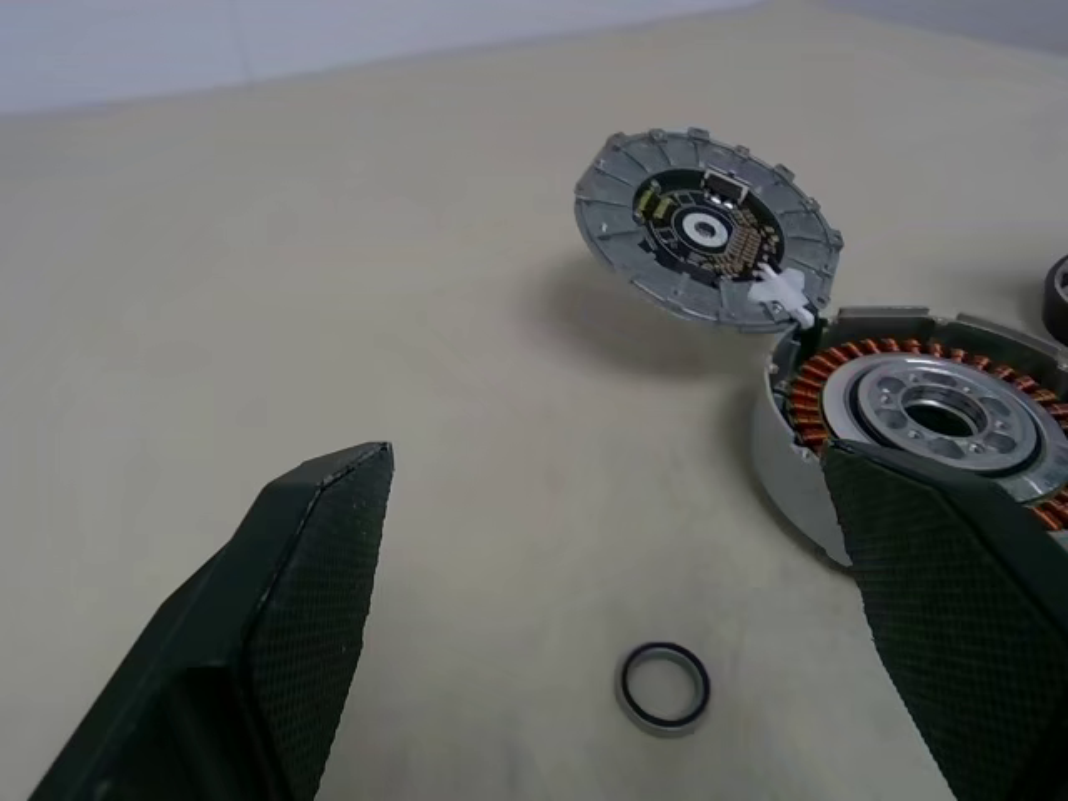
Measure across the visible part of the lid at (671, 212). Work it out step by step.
True size ≈ 8.4 cm
Opposite edges: (586, 172), (830, 288)
Size in the image = √((830 - 586)² + (288 - 172)²) = 270 px
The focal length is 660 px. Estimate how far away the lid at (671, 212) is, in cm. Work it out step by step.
Depth = focal length × true size / size in the image = 660 × 8.4 / 270 = 20.5 cm
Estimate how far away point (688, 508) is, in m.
0.175
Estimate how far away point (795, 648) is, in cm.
14.4
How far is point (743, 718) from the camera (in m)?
0.133
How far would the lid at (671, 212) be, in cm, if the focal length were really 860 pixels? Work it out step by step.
Depth = focal length × true size / size in the image = 860 × 8.4 / 270 = 26.8 cm
